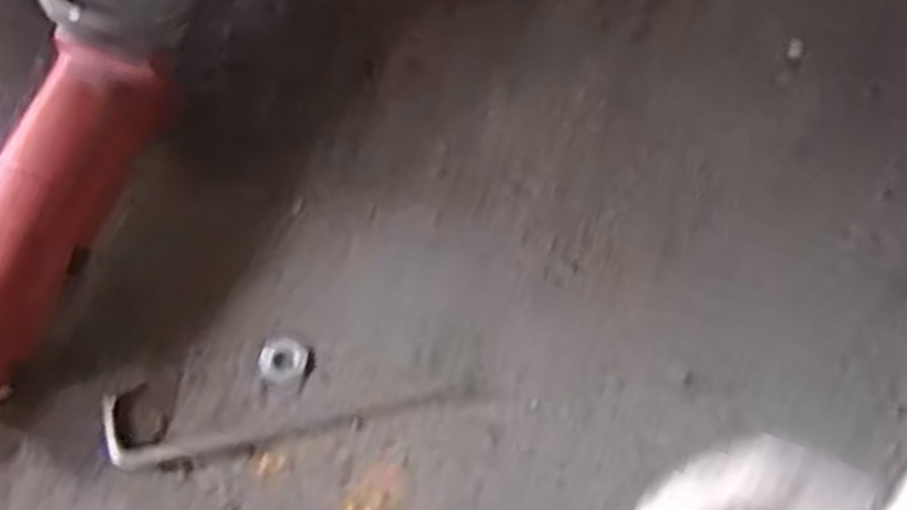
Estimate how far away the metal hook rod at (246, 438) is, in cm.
59.9
